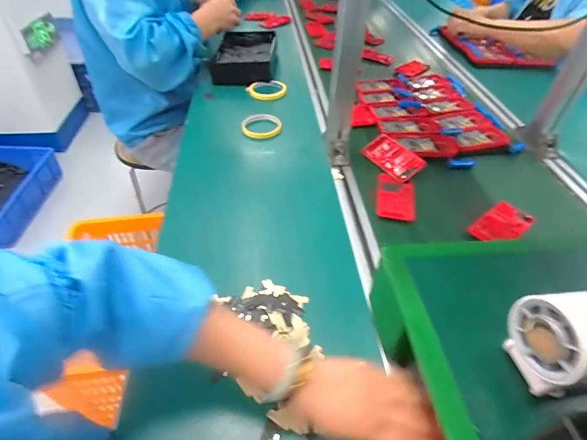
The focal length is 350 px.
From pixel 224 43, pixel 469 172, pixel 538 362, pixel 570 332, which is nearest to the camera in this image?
pixel 570 332

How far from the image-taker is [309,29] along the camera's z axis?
1169mm

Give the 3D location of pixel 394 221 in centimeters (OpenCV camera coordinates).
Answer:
(17.0, 0.3, 59.5)

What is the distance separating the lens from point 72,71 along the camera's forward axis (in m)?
2.166

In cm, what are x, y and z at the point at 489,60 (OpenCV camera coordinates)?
(58.4, -47.8, 105.8)

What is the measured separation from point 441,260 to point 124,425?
0.386 meters

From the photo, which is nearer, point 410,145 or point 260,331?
point 260,331

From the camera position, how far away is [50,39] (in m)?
1.955

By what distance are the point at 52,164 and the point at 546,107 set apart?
2.001 meters

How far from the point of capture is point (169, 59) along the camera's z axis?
0.861 meters

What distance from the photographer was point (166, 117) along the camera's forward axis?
3.408ft

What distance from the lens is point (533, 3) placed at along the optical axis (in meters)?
1.142

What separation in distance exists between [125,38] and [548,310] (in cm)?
91.4

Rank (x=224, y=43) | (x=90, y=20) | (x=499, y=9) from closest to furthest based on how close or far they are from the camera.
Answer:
(x=90, y=20) < (x=224, y=43) < (x=499, y=9)

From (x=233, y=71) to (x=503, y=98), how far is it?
863mm

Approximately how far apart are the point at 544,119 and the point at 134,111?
3.328ft

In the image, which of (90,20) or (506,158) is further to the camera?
(90,20)

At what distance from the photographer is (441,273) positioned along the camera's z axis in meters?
0.385

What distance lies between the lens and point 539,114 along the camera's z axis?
2.330 ft

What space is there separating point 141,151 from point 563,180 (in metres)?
1.081

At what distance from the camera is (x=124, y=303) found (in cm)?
30.9

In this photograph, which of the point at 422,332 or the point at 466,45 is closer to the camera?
the point at 422,332

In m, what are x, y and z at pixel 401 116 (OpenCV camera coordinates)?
(0.241, -0.233, 0.794)
